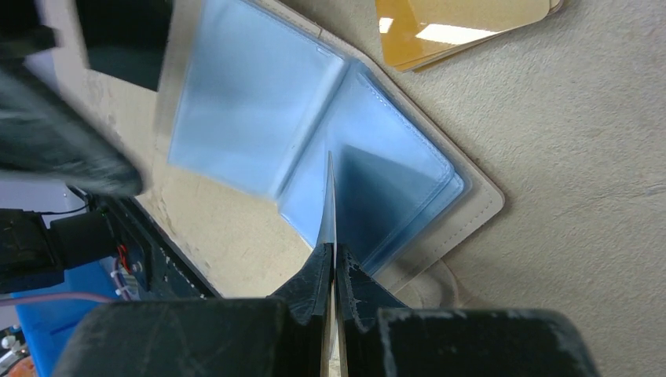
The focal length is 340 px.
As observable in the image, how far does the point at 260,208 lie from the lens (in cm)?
22.6

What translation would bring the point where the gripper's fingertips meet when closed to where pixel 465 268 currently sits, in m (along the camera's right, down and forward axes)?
(0.053, 0.004, -0.011)

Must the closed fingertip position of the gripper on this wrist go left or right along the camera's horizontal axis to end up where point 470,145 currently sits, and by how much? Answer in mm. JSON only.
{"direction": "right", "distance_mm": 50}

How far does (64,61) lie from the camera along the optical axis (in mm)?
459

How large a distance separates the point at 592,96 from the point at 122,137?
42.3cm

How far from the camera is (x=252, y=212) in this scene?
0.764ft

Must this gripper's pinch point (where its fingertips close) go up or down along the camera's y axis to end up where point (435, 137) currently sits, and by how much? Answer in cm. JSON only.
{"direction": "up", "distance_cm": 4.7}

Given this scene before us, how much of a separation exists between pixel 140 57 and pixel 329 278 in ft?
0.466

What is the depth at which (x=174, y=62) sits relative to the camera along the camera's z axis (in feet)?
0.525

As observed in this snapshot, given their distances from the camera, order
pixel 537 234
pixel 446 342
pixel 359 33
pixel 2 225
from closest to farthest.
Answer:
pixel 446 342 → pixel 537 234 → pixel 359 33 → pixel 2 225

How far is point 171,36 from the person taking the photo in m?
0.154

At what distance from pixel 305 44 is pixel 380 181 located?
0.066m

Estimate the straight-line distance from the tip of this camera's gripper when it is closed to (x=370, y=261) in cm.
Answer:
2.1

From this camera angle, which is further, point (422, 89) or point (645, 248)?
point (422, 89)

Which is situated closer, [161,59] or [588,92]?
[588,92]

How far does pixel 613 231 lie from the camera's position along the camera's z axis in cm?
10.2

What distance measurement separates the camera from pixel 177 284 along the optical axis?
35.9cm

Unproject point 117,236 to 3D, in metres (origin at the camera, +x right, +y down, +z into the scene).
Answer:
(-0.280, 0.054, 0.425)

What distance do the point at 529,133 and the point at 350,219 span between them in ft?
0.272

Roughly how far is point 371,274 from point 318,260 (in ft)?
0.177

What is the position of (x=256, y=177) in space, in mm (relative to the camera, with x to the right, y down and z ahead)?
(-46, -9, 189)

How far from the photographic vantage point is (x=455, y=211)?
133 mm

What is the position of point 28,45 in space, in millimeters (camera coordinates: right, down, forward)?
(-142, -67, 154)

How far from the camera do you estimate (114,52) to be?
0.527 feet

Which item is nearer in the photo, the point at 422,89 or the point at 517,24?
the point at 517,24

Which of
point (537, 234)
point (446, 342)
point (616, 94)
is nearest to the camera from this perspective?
point (446, 342)

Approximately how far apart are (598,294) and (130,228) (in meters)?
0.444
